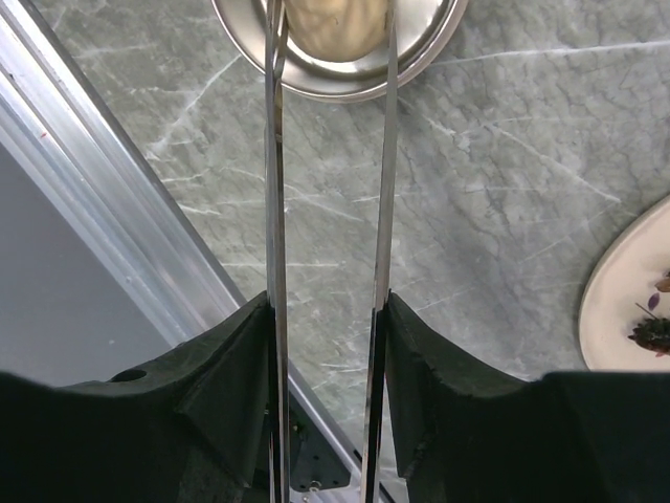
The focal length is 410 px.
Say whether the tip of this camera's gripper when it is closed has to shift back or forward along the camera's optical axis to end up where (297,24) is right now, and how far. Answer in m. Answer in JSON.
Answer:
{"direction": "forward", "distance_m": 0.024}

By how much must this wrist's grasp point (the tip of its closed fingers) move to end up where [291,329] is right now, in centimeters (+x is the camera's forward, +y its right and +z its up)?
(18.8, -3.7, -4.7)

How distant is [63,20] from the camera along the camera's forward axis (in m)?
0.249

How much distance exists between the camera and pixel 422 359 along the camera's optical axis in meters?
0.084

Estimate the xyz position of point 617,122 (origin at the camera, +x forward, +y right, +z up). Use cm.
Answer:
(22.1, 14.9, 6.9)

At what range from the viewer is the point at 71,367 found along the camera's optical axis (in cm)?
41.3

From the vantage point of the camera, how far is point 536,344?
0.300m

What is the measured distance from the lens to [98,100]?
0.887 ft

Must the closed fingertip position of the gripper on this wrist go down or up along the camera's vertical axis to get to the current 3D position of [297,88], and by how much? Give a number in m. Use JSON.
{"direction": "up", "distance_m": 0.101}

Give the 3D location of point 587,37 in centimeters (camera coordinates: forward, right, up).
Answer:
(20.5, 12.3, 10.7)

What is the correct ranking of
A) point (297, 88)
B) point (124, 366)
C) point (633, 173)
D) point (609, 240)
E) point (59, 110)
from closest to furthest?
point (297, 88)
point (633, 173)
point (609, 240)
point (59, 110)
point (124, 366)

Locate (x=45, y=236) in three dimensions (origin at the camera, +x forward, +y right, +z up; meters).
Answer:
(0.335, -0.244, 0.011)

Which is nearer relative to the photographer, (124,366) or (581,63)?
(581,63)

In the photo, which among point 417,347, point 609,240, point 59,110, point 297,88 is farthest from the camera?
point 59,110

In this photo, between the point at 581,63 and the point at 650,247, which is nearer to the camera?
the point at 581,63

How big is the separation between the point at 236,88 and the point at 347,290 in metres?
0.157

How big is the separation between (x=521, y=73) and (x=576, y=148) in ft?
0.174

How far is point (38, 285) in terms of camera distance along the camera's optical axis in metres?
0.365

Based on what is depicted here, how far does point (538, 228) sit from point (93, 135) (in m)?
0.304

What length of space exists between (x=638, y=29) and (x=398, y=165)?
135mm

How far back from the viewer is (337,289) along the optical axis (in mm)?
309

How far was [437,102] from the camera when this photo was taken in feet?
0.764

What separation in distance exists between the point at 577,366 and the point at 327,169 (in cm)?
23.3

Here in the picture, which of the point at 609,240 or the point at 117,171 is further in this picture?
the point at 117,171

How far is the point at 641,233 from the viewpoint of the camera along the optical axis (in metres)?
0.237

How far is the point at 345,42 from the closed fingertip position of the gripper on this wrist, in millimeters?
109

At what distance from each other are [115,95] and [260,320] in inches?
8.95
